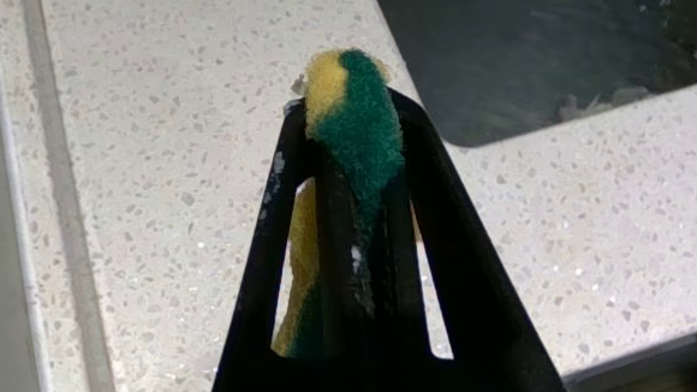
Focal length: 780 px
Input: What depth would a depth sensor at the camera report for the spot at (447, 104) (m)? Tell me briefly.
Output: It's 0.611 m away.
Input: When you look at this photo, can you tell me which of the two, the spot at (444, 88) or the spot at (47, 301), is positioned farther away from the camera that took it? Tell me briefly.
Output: That would be the spot at (444, 88).
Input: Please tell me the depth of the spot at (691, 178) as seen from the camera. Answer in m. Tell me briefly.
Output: 0.352 m or so.
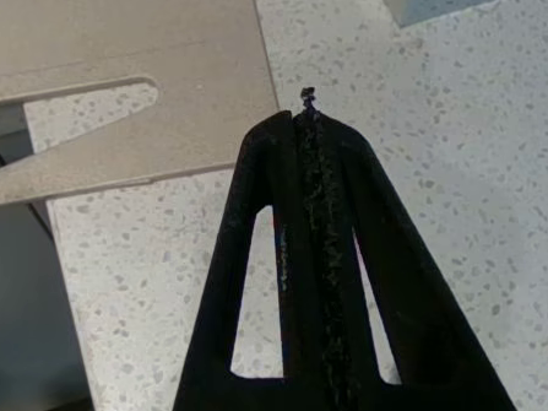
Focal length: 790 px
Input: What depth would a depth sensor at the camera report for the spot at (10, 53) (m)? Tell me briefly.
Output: It's 0.338 m away.
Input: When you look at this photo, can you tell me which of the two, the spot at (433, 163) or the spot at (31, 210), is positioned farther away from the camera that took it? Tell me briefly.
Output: That would be the spot at (31, 210).
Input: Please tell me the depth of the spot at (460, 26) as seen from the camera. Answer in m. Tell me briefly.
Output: 0.348 m or so.
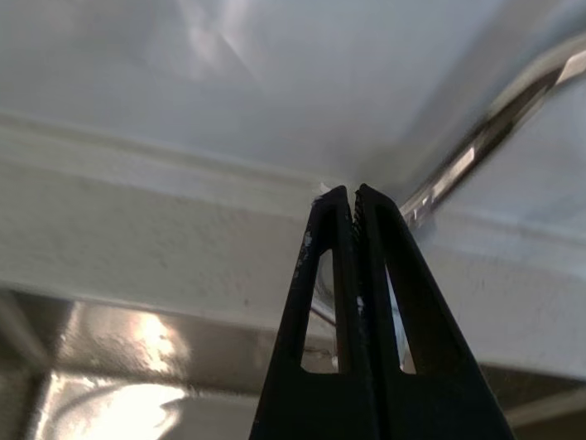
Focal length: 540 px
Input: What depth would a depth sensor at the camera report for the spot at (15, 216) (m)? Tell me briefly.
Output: It's 0.408 m away.
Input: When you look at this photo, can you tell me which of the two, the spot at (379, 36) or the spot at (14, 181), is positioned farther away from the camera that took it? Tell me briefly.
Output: That would be the spot at (14, 181).
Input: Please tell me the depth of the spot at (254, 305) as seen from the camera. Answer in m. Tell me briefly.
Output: 0.424 m or so.
